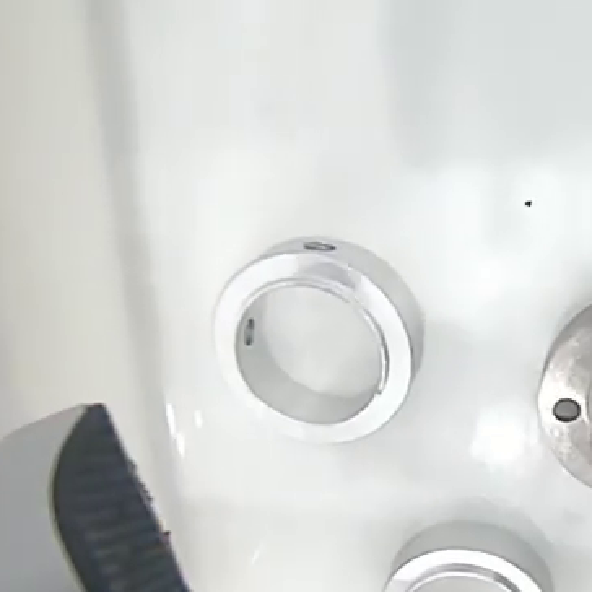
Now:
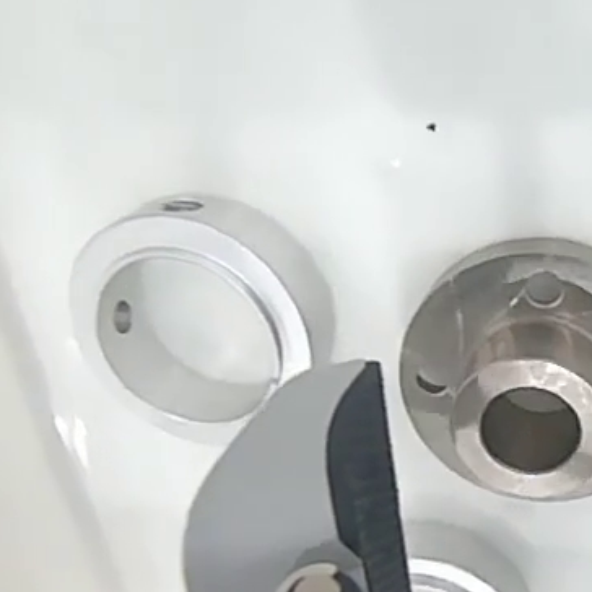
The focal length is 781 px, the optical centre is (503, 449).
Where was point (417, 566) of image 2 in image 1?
[476, 555]
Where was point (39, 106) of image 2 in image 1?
[208, 159]
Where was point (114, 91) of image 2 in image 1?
[274, 152]
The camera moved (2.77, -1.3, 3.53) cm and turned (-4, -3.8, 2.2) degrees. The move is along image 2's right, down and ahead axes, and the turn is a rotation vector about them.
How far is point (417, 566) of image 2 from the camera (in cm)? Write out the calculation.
In image 1: (476, 555)
Lens distortion: small
With the camera's turn undone = (476, 555) rotated by (4, 3.8, -2.2) degrees = (531, 500)
Disparity in x = 531 - 417 = 114 px
Pixels from centre = 531 - 503 = 28 px
Depth = (focal length * move right - pixels from centre * move ahead) / disparity = (781 * 2.77 - 28 * 3.53) / 114 = (2163.37 - 98.84) / 114 = 2064.53 / 114 = 18.1 cm
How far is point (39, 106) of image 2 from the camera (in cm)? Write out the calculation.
In image 1: (208, 159)
Lens distortion: too large to triangulate
Depth by eye: about 14.2 cm
